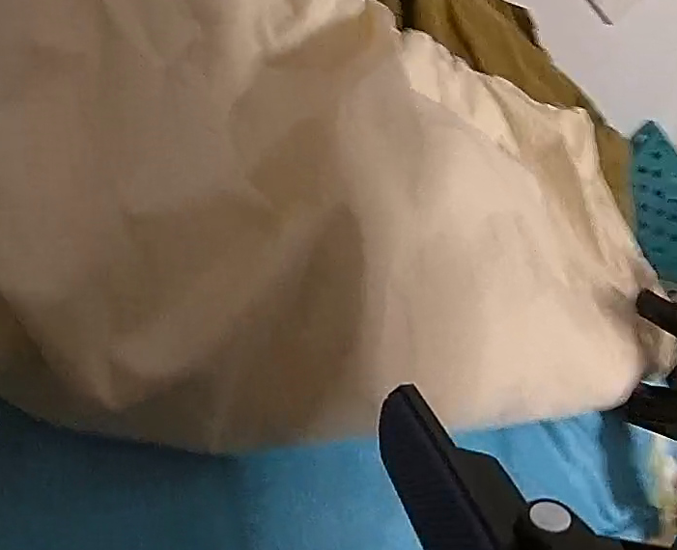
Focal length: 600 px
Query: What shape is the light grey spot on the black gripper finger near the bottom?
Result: Round, like an oval disc
Query: Less than 20 centimeters from the camera: is that where pixel (180, 482) is? Reply YES or NO.
Result: YES
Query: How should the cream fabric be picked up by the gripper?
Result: Pinch a loose edge or fold gently and lift slowly so it doesn't snag.
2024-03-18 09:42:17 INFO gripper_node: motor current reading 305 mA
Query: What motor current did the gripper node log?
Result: The gripper node logged a motor current of 305 mA.
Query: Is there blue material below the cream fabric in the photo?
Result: Yes, there is blue material along the bottom of the photo.
Query: Is the olive green cloth seen at (461, 3) less than 82 centimeters away from where the picture was taken? Reply YES or NO.
Result: YES
